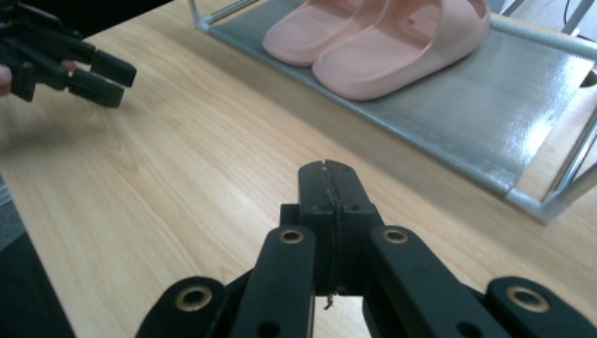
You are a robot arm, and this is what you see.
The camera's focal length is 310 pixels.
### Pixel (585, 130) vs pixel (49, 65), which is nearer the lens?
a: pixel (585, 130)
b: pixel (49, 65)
b

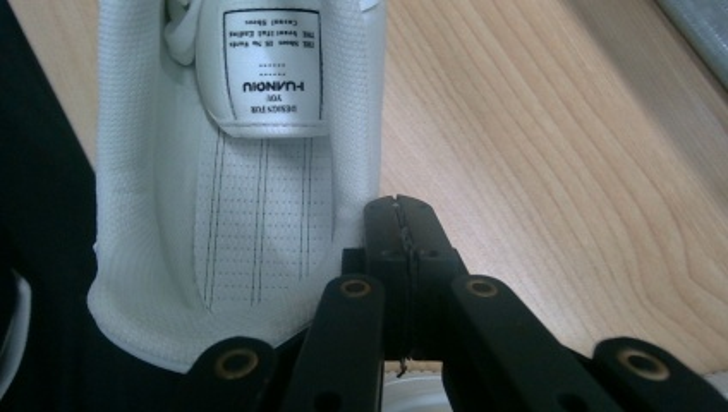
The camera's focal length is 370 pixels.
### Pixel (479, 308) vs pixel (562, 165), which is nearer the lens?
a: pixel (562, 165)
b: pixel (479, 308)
b

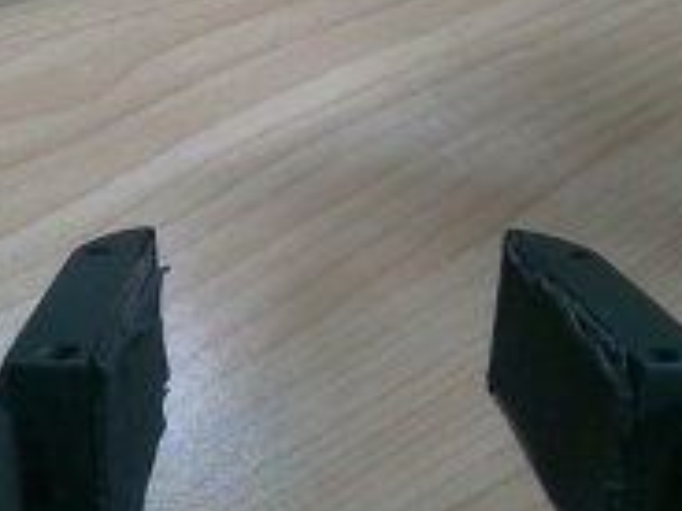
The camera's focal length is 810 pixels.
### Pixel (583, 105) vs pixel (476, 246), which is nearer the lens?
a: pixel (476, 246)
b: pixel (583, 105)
a

